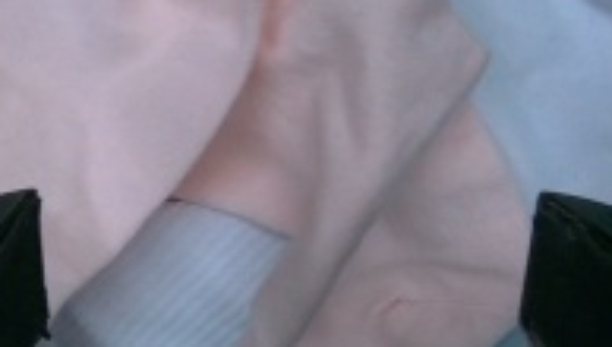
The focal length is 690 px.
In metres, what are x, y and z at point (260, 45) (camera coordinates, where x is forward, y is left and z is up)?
(0.163, 0.011, 0.030)

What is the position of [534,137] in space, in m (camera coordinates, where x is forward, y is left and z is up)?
(0.174, -0.055, 0.009)

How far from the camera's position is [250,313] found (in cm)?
18.0

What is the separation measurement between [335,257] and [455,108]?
1.82 inches

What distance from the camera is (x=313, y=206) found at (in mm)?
174

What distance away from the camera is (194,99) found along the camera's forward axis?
163 mm

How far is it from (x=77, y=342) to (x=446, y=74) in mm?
117

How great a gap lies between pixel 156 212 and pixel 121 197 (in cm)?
1.7

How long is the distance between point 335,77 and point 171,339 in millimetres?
81

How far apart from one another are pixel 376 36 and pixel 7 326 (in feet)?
0.378

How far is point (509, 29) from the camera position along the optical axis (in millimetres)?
175

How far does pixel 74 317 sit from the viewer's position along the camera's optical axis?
0.177m

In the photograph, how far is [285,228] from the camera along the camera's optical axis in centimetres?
17.8

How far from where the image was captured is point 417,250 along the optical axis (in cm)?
17.8

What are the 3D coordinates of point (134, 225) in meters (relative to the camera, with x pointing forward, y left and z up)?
(0.162, 0.042, -0.013)

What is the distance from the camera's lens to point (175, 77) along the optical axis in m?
0.165

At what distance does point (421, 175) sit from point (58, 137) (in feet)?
0.294

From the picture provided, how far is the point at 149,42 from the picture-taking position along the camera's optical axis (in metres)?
0.165
